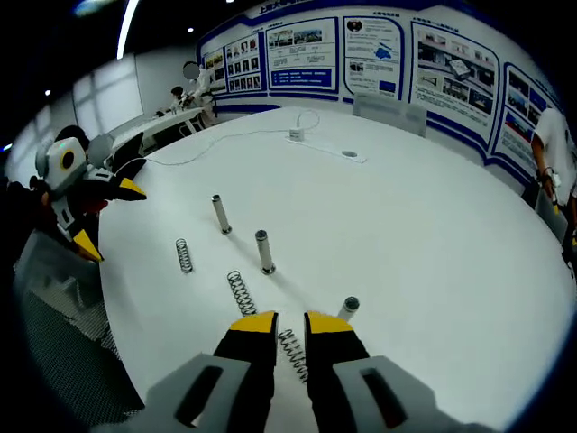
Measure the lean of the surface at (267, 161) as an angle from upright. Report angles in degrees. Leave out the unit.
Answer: 90
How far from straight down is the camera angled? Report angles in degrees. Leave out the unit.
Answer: 49
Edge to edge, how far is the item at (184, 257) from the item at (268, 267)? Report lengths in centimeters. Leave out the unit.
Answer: 9.2
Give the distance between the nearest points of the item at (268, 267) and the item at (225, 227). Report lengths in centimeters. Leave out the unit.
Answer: 7.9
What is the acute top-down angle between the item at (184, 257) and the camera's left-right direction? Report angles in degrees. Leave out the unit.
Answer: 57
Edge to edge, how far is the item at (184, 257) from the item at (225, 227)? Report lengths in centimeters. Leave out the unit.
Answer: 5.5
